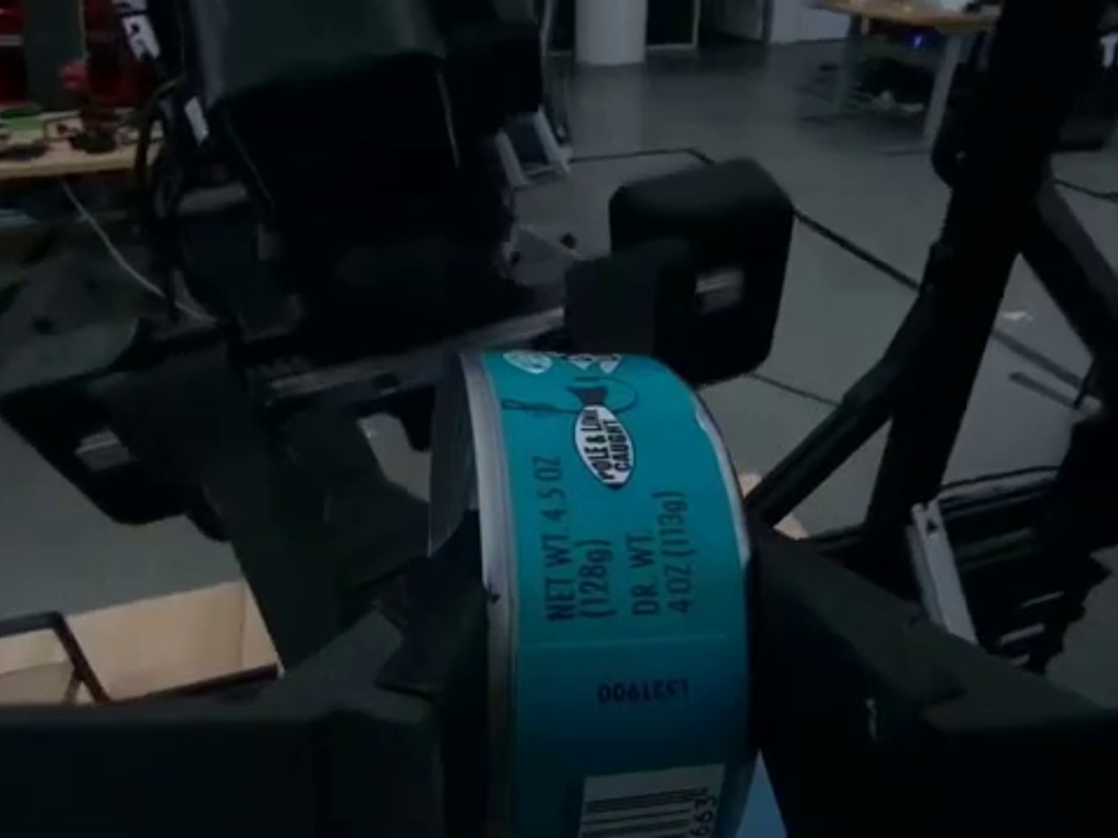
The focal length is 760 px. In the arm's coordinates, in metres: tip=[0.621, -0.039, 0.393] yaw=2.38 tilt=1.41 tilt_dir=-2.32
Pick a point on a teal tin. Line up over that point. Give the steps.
Teal tin: pixel (613, 536)
Spot straight below the gripper: (631, 557)
Gap right in the picture ≈ -0.004 m
Gap up in the picture ≈ -0.016 m (measured parallel to the ground, though from here the point appears above the landing spot)
Picture right, in the arm's axes = (cos(yaw), sin(yaw)) = (cos(2.38), sin(2.38)) = (-0.724, 0.690)
Picture up, in the arm's axes = (-sin(yaw), cos(yaw)) = (-0.690, -0.724)
Move = gap right × picture right + gap up × picture up = -0.004 × (-0.724, 0.690) + (-0.016) × (-0.690, -0.724) = (0.014, 0.009) m
Target = tip + move = (0.621, -0.039) + (0.014, 0.009) = (0.635, -0.030) m
Distance to move = √(0.014² + 0.009²) = 0.017 m
Already lined up (within 0.02 m)? 0.017 < 0.02, so yes
